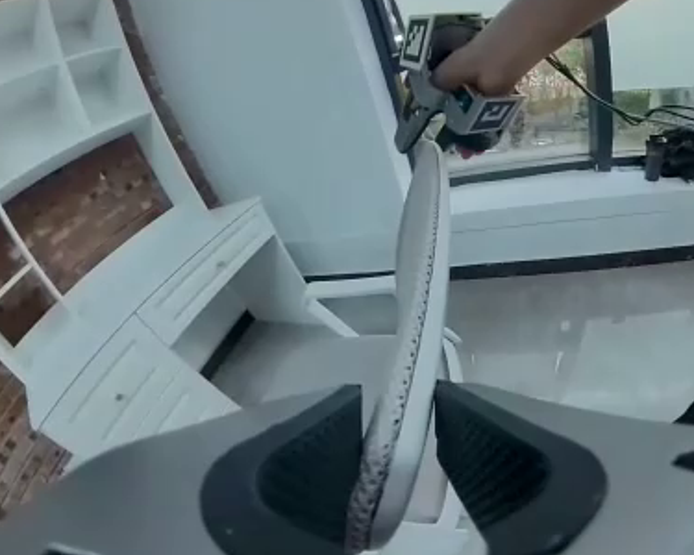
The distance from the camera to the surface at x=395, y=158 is 110 cm.
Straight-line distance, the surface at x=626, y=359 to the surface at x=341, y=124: 143 cm.
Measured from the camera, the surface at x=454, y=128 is 25 cm away.
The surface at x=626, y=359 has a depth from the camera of 69 cm.
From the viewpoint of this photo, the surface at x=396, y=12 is 95 cm away.
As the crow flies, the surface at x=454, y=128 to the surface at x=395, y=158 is 92 cm.
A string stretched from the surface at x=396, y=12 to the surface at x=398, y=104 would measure 48 cm.
